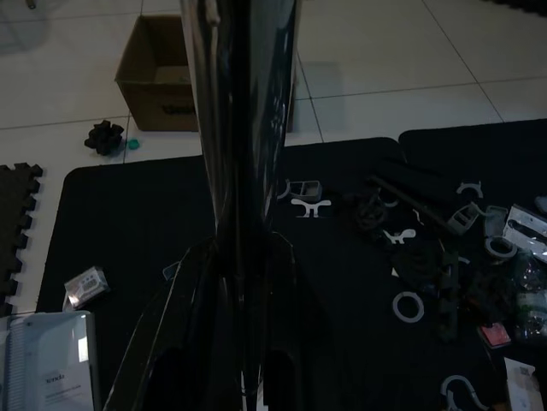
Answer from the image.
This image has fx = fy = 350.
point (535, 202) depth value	35.3 inches
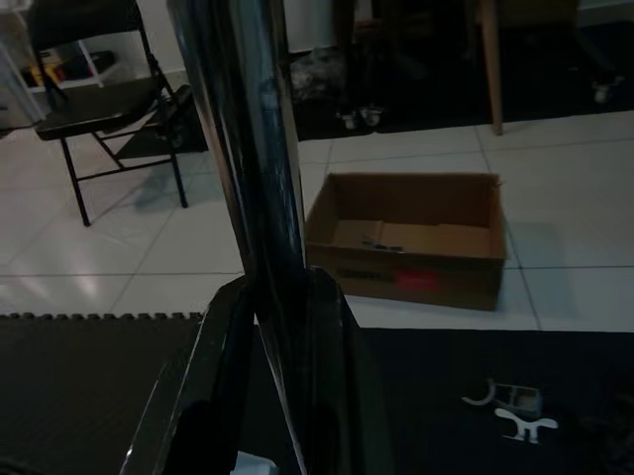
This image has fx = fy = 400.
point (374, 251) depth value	34.9 inches
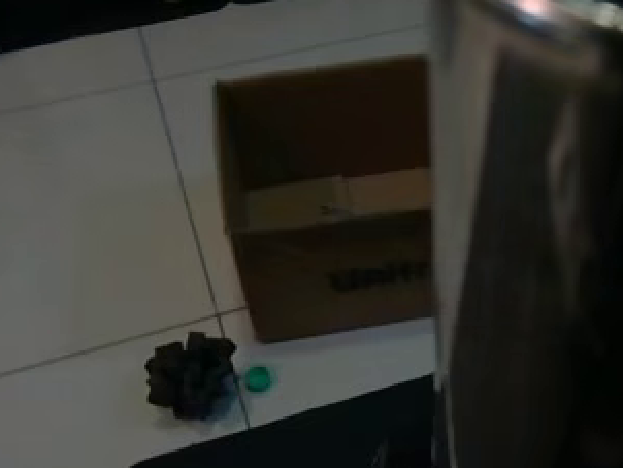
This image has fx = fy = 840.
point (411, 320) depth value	39.6 inches
